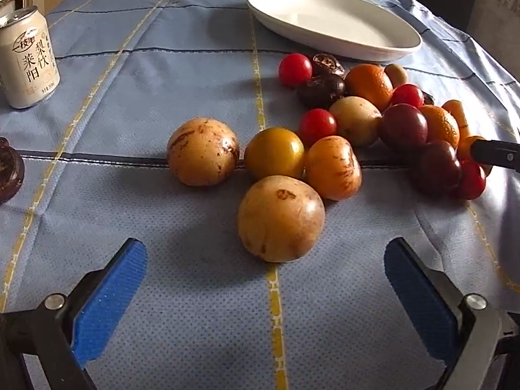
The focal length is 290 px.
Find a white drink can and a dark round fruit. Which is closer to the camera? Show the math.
White drink can: at (30, 40), depth ≈ 17.5 cm
Dark round fruit: at (320, 91), depth ≈ 22.6 cm
Compare the depths: 17.5 < 22.6
Answer: white drink can
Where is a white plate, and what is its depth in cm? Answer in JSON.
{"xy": [330, 21], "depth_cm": 40.9}
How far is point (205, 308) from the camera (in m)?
0.124
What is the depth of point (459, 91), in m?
0.330
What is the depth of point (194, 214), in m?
0.164
